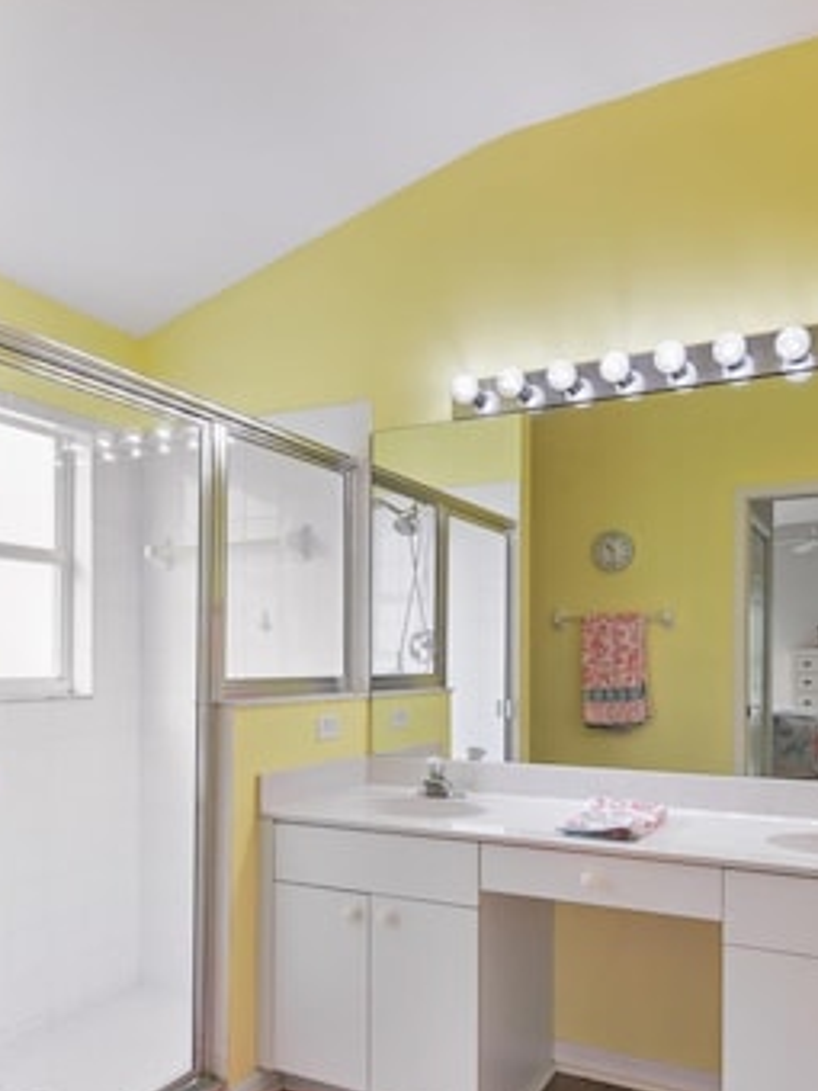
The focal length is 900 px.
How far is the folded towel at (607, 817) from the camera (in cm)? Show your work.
Edges: (565, 819), (664, 823)
Actual size ≈ 24.5 cm
Size in pixels = √((664 − 565)² + (823 − 819)²) = 99 px
Distance = focal length × actual size / size in pixels = 900 × 24.5 / 99 = 222.7 cm
